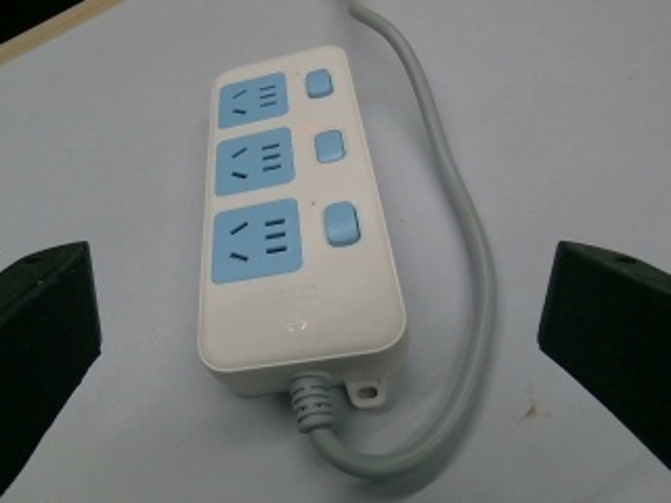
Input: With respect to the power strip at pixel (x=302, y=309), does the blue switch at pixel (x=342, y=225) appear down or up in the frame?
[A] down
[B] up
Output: [B]
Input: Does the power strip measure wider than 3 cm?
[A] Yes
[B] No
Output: [A]
